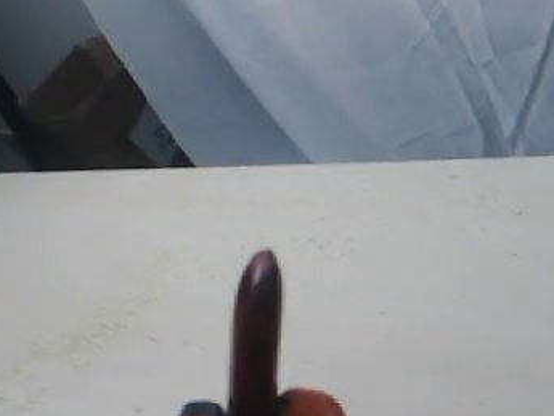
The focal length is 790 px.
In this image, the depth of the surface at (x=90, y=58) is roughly 107.2 cm.
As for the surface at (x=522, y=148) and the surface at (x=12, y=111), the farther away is the surface at (x=12, y=111).
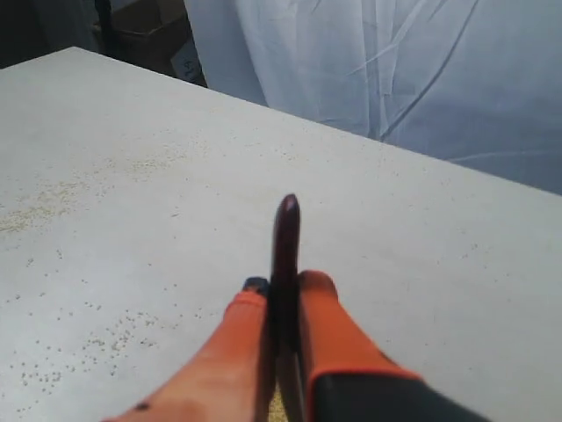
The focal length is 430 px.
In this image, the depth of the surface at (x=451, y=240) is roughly 36.9 cm.
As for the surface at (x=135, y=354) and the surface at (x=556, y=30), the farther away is the surface at (x=556, y=30).
